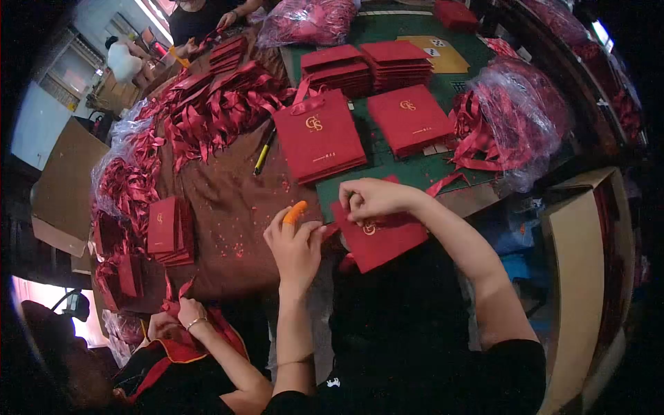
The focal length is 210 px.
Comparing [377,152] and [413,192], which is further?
[377,152]

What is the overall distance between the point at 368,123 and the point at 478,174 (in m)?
0.262

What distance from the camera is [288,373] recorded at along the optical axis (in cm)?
28.9

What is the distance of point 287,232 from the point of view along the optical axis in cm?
32.8

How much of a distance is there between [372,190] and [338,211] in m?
0.089

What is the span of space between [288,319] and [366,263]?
0.172 meters

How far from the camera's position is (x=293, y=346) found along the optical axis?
0.332 meters

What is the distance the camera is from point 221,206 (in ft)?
1.504

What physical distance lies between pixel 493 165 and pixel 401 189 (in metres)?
0.255

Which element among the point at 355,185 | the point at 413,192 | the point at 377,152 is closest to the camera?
the point at 413,192

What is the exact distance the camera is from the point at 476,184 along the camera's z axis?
368 mm

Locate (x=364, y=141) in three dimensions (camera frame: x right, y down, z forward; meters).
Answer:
(0.068, -0.138, 0.421)

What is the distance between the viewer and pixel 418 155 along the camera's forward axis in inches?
15.81

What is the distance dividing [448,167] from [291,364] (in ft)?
1.621

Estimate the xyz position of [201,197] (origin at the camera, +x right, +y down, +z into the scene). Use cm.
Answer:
(-33.5, -2.7, 47.1)

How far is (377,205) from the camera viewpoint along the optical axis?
12.77 inches

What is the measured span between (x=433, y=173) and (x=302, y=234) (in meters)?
0.278

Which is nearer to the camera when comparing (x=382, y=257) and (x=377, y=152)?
(x=382, y=257)

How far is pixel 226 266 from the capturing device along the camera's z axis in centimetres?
43.5

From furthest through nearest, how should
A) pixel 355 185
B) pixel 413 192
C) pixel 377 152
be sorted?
pixel 377 152
pixel 355 185
pixel 413 192

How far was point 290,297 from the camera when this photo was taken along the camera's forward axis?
0.326 metres

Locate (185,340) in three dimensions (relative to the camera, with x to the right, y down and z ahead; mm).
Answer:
(-368, 332, 359)
